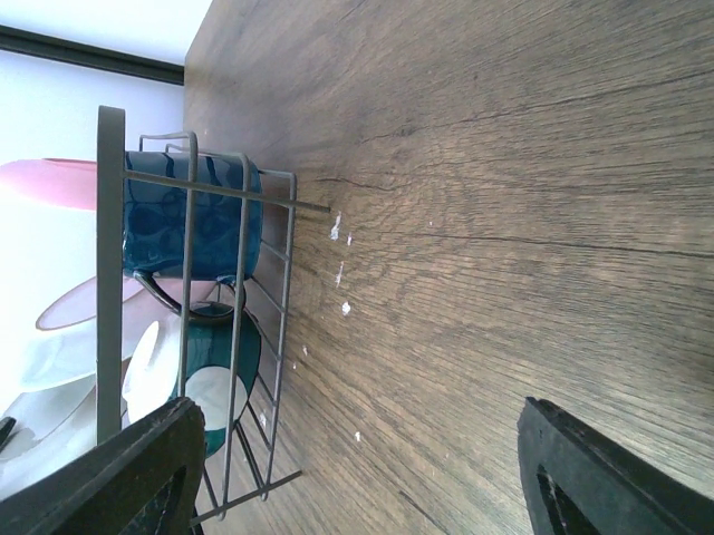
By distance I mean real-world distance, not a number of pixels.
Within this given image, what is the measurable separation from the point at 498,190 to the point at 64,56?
822 mm

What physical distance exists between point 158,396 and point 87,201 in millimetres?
161

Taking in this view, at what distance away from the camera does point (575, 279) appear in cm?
11.9

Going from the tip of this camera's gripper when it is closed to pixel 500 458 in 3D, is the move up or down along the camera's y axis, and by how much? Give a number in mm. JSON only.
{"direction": "down", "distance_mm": 28}

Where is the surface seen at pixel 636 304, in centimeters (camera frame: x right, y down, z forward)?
(6.8, 0.9, 10.5)

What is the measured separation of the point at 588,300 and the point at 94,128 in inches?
33.43

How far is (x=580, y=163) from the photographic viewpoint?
11.8 cm

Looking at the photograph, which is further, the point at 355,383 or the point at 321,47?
the point at 321,47

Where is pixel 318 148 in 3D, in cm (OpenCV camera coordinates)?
(-2.2, -7.3, 26.6)

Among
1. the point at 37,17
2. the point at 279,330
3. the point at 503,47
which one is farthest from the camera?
the point at 37,17

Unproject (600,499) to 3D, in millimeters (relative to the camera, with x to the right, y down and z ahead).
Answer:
(37, 35, 64)

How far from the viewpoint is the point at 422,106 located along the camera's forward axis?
0.584 ft

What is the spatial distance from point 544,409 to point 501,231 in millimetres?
70

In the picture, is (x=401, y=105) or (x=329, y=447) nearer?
(x=401, y=105)

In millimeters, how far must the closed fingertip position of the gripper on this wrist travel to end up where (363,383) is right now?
125

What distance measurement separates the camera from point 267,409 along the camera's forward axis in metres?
0.35

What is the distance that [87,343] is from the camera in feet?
1.16

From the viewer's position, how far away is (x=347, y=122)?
0.23 metres

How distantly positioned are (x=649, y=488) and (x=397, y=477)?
148 mm

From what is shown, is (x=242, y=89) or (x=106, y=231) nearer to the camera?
(x=106, y=231)

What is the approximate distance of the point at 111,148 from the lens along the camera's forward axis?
0.17 meters

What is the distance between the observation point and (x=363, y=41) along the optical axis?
22.1cm

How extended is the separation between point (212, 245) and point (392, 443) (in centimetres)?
16.7

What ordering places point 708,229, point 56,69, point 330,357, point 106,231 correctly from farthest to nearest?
1. point 56,69
2. point 330,357
3. point 106,231
4. point 708,229

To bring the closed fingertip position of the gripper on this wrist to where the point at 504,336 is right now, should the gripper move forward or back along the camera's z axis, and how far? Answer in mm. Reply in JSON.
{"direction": "forward", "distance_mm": 45}

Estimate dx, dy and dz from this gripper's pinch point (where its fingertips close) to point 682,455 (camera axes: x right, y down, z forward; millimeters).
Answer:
(71, 7, 1)

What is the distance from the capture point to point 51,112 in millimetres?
714
